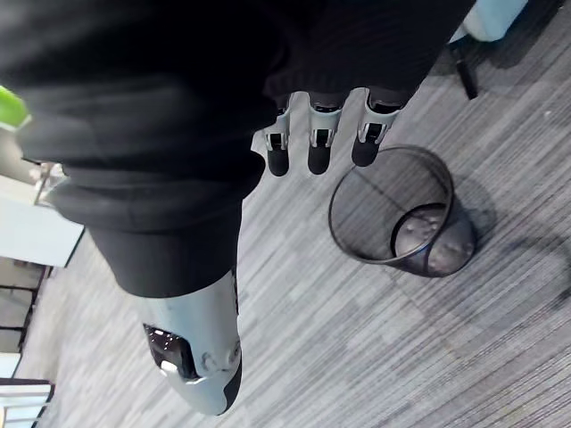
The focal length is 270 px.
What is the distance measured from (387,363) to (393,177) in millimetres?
483

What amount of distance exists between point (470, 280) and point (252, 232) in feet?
2.629

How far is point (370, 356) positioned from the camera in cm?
66.8

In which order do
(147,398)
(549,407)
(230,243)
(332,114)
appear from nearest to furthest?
(230,243)
(332,114)
(549,407)
(147,398)

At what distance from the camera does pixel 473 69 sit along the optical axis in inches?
28.41

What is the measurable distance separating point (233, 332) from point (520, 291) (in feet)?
2.182

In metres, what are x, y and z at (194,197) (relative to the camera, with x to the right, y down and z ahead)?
(-0.015, -0.005, 0.048)

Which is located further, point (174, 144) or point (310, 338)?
point (310, 338)

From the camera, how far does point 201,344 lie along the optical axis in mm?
60

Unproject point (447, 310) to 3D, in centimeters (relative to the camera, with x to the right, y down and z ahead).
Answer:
(37.0, 19.1, 58.9)

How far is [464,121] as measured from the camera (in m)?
0.696

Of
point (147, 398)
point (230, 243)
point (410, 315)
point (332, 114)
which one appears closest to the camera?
point (230, 243)

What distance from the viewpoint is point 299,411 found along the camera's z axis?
0.754 meters

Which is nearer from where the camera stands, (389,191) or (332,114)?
(332,114)

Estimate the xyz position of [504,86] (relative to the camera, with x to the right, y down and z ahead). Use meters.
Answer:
(0.556, -0.338, 0.656)

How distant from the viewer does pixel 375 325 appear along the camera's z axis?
0.687 meters

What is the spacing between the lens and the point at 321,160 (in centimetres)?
19.8

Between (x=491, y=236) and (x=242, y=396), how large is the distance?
0.871 m

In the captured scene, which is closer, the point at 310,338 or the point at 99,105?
the point at 99,105

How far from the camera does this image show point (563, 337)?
1.494ft

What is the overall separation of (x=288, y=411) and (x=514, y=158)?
2.836 ft

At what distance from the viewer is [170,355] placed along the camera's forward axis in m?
0.061

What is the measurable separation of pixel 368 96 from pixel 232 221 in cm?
7.5
